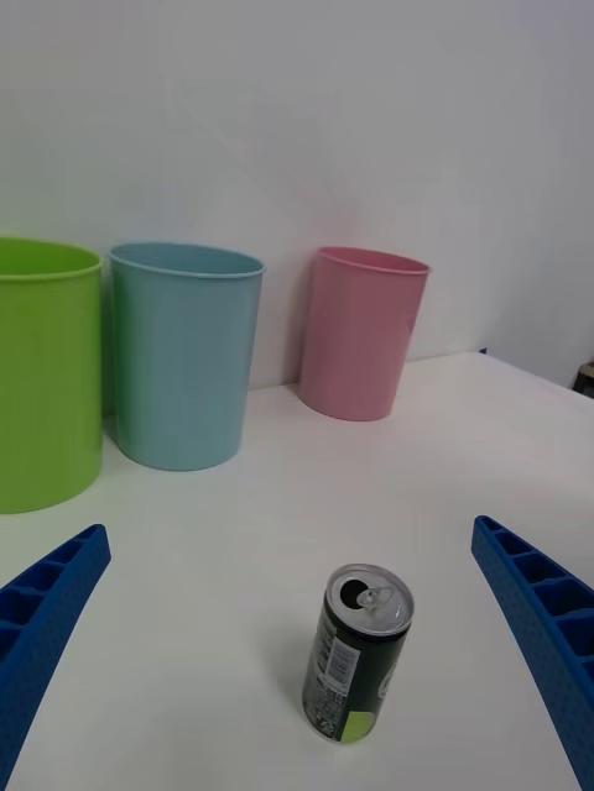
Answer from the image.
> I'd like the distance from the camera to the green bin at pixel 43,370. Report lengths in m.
Around 0.408 m.
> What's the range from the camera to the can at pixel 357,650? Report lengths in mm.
It's roughly 269 mm from the lens.
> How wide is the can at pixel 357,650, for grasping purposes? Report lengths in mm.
50 mm
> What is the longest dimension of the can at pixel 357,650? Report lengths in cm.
My estimate is 11.4 cm.
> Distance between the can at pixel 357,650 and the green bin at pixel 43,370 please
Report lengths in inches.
roughly 12.9 in
